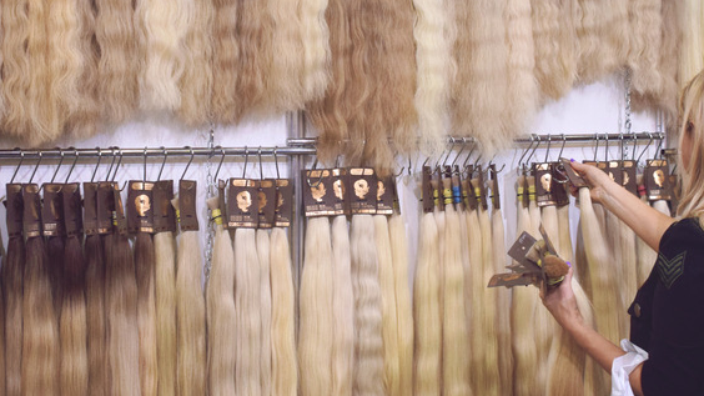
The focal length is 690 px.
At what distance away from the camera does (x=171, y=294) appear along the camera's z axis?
231 centimetres

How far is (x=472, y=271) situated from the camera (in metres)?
2.51

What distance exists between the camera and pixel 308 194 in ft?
7.93

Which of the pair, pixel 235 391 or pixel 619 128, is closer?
pixel 235 391

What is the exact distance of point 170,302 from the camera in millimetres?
2309

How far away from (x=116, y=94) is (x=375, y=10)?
926mm

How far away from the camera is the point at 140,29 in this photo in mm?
2308

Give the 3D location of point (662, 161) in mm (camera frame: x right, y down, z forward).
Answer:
(1232, -144, 2696)

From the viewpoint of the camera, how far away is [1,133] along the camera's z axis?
2.32m

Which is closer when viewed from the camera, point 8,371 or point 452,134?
point 8,371

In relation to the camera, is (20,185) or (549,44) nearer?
(20,185)

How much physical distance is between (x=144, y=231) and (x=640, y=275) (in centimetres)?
182

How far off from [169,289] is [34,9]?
0.99m

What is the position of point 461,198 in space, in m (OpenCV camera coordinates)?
(0.41, 0.00, 2.56)

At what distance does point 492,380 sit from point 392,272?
1.74 feet

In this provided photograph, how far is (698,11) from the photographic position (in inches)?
109

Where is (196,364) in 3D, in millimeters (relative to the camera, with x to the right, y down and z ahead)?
(-507, 542, 2292)

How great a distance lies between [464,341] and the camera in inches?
97.0

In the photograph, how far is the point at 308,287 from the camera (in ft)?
7.86

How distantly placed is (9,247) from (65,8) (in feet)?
2.55

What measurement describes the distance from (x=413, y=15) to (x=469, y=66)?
0.28m
